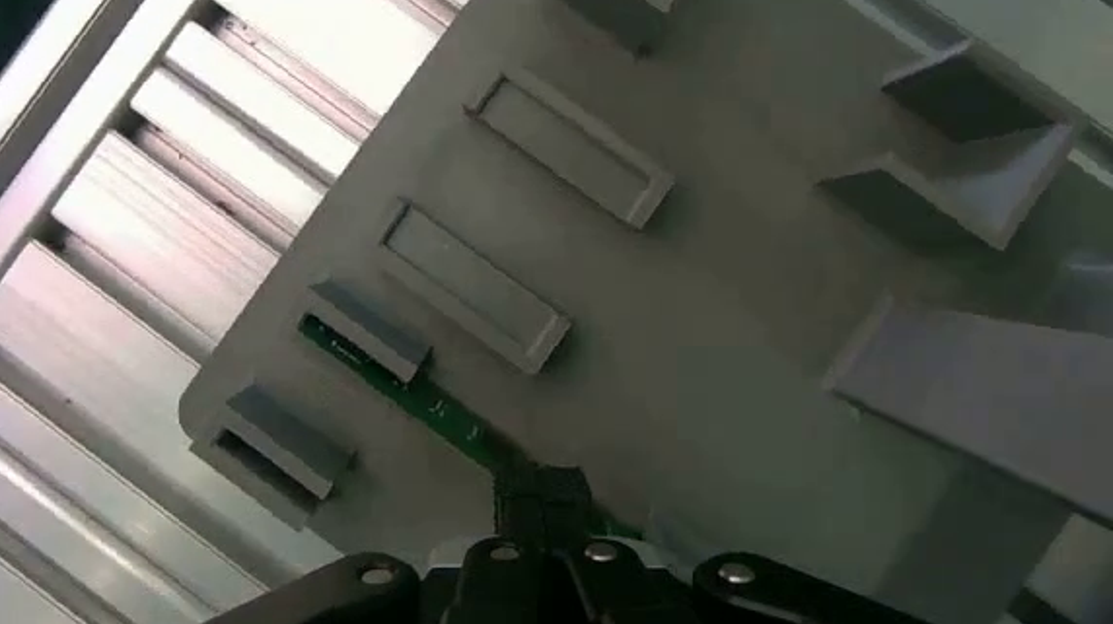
Longest side of the grey rectangular plastic holder block near <518, 107> — how long (inches)? Answer: 2.2
How wide does the grey rectangular plastic holder block near <518, 107> measure (inches)? Answer: 0.7
